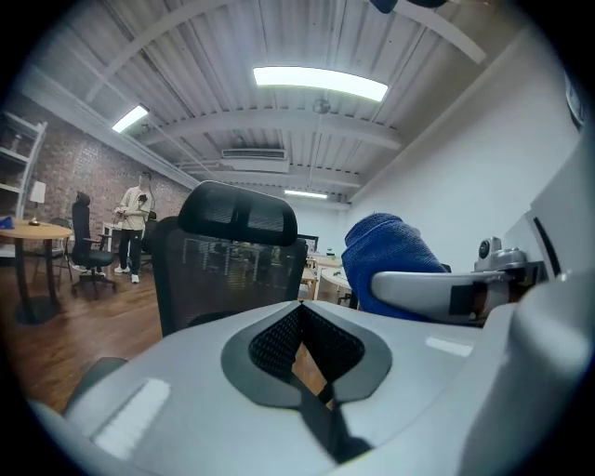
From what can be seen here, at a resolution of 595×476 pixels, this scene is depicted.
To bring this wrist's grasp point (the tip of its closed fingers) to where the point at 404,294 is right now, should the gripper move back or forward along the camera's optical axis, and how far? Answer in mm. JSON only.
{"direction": "back", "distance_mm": 25}

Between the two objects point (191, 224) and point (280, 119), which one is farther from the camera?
point (280, 119)

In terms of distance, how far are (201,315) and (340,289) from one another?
10.921 feet

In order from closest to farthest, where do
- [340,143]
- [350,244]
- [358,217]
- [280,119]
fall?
[350,244] → [280,119] → [340,143] → [358,217]

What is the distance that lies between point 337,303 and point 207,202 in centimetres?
262.5

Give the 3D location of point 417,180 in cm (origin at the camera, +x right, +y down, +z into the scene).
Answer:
(166.0, -73.3, 153.1)

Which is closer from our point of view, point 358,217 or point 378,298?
point 378,298

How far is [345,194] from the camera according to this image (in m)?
4.743

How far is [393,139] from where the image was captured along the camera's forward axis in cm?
168.0

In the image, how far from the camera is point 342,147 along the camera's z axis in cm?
249.8

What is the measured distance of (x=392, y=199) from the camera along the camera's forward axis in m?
2.158

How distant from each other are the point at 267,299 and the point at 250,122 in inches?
96.37

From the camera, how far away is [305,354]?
1037mm

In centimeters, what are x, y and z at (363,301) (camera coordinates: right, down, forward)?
(6.2, 6.4, 11.7)

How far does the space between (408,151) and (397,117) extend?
542 millimetres

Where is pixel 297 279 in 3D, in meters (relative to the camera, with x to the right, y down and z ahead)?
(-0.004, 0.177, 0.526)

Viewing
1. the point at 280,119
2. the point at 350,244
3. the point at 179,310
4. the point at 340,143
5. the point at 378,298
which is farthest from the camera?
the point at 340,143

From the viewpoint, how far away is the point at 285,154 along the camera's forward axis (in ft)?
8.784

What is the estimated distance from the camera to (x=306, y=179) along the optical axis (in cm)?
371.0

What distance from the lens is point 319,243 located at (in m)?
5.010

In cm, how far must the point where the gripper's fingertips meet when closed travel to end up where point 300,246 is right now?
45.2

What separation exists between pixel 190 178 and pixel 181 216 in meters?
4.980

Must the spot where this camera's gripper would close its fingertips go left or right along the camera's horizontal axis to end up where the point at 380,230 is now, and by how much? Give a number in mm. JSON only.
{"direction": "right", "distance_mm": 69}

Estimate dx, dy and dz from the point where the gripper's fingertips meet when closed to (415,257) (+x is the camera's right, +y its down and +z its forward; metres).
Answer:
(0.093, -0.032, -0.010)

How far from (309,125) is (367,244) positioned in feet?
7.458

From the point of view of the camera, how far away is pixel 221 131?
2275mm
